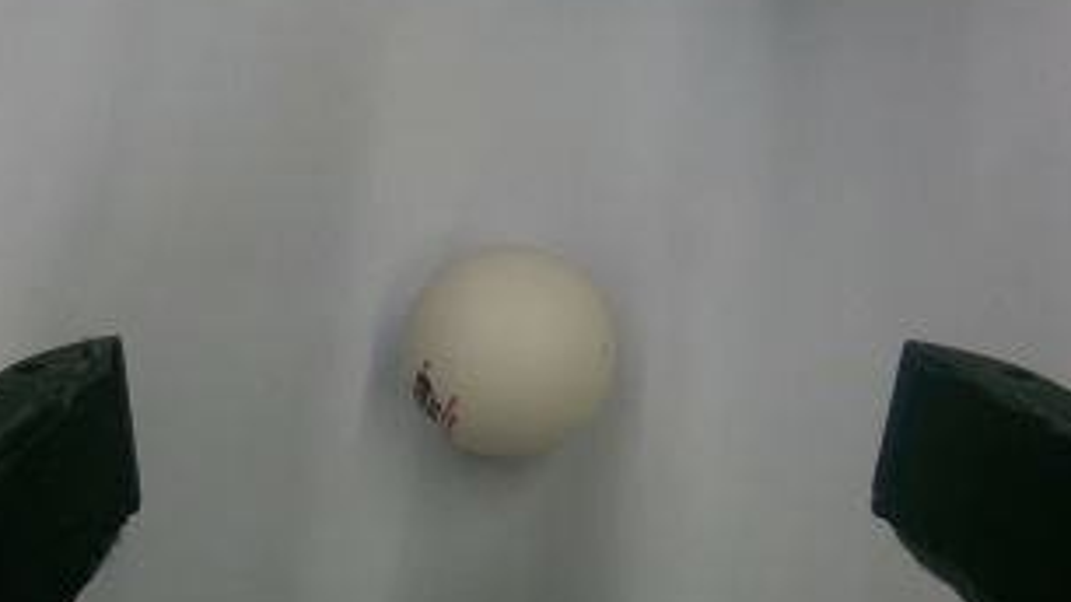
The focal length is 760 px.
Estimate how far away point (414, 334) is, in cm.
14.2
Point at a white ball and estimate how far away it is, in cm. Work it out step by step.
Pixel: (512, 344)
Edge pixels: (407, 350), (614, 350)
Apparent span = 614 − 407 = 207 px
Real span ≈ 3.8 cm
Distance = focal length × real span / apparent span = 760 × 3.8 / 207 = 14.0 cm
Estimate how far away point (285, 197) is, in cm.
18.8
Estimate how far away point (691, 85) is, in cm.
18.1
